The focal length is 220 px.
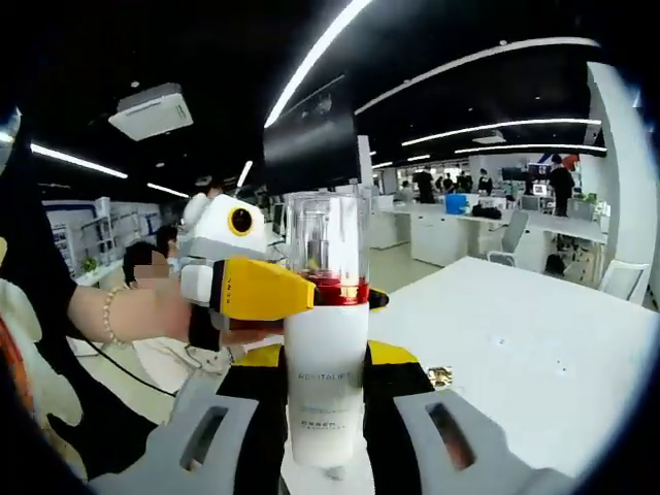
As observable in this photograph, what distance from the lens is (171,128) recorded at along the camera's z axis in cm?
207.6

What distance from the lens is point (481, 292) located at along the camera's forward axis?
2.243ft

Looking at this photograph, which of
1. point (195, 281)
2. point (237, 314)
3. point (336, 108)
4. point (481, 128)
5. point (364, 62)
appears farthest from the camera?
point (481, 128)

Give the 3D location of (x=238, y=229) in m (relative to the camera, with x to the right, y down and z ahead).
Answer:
(-0.078, -0.017, 0.183)

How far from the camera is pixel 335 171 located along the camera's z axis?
2.068ft

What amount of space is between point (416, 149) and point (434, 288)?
542.6 cm

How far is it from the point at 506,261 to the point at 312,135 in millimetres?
1824

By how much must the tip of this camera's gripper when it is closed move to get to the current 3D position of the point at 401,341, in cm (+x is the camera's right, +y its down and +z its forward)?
(19.8, 20.5, 41.7)

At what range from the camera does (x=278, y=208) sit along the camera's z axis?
1.565m

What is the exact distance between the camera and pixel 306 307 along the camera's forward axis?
3.06 inches

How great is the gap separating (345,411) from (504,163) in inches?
265.32

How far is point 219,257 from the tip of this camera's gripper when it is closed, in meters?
0.119

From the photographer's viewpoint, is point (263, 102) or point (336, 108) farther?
point (263, 102)

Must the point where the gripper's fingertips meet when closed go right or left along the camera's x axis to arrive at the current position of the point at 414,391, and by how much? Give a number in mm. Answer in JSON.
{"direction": "right", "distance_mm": 20}

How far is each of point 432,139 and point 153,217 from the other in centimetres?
741.4

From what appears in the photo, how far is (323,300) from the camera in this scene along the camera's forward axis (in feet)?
0.280

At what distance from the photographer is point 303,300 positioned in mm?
78

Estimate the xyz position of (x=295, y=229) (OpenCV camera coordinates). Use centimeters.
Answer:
(-1.3, -0.8, 9.0)

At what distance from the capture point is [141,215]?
3901 millimetres

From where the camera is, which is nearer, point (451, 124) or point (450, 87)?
point (450, 87)

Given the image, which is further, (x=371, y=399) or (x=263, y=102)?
(x=263, y=102)

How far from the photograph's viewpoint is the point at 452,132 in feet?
13.621

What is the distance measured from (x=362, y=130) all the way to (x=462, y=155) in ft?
9.271

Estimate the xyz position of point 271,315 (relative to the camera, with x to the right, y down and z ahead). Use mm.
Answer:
(-21, 26, 81)

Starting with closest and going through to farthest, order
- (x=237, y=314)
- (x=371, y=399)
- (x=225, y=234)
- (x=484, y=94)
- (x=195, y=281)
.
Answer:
(x=371, y=399), (x=237, y=314), (x=195, y=281), (x=225, y=234), (x=484, y=94)

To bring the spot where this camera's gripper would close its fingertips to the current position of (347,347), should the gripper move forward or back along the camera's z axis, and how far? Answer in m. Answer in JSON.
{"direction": "back", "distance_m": 0.042}

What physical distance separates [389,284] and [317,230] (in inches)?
102.95
